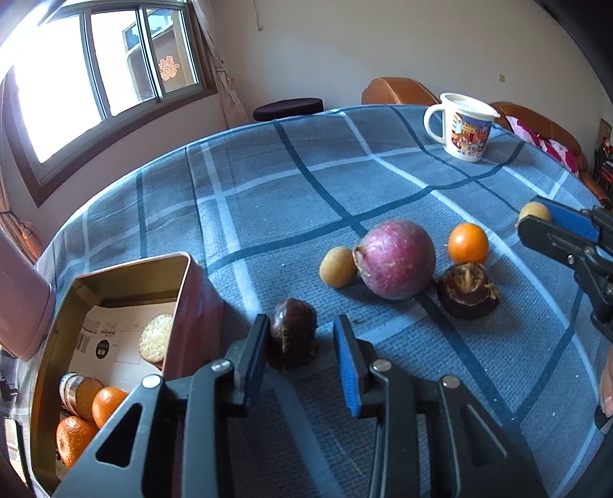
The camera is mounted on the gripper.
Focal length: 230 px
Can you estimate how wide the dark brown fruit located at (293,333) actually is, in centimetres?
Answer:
2.1 centimetres
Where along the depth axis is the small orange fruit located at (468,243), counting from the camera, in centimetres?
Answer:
13.5 centimetres
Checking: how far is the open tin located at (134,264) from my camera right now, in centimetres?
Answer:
13.5 centimetres
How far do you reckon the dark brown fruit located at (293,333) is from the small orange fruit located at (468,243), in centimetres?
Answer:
13.6 centimetres
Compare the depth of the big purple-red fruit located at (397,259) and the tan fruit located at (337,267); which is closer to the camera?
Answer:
the big purple-red fruit
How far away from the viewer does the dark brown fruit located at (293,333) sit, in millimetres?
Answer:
97 millimetres
